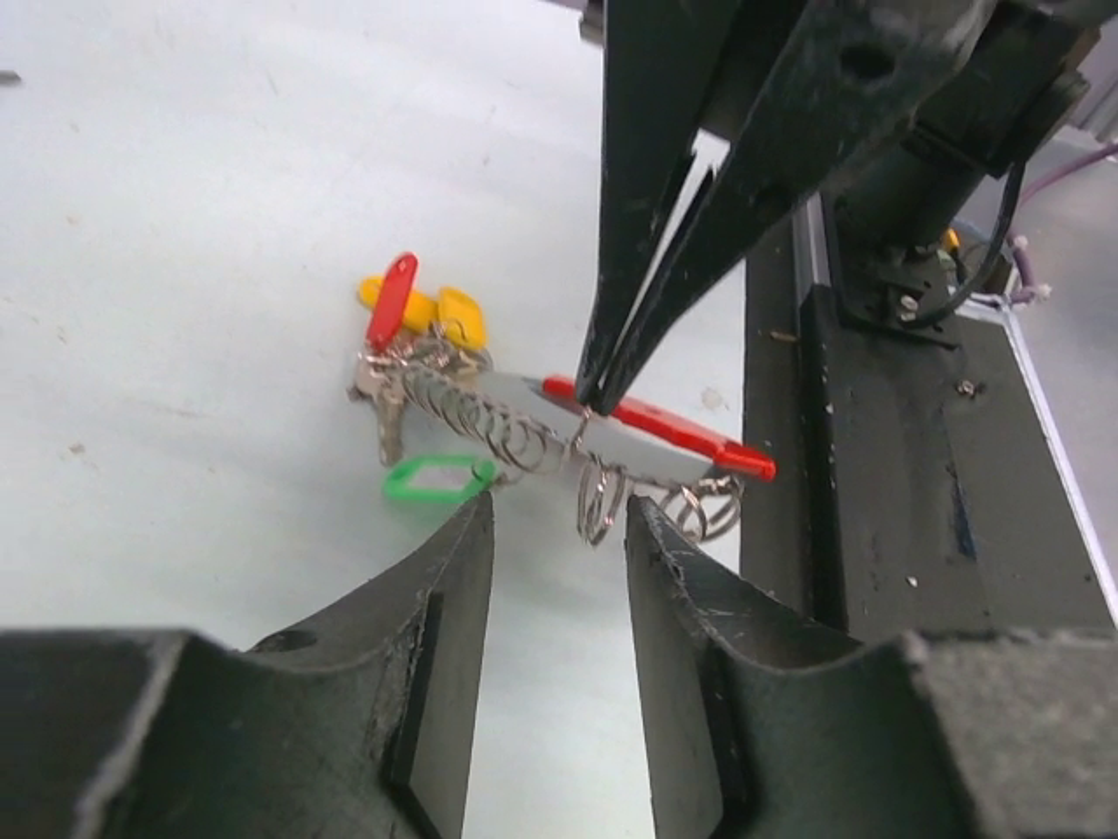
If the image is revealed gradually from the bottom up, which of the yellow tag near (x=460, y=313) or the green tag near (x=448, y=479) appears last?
The yellow tag

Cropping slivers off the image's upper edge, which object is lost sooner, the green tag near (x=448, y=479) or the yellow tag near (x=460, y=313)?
The yellow tag

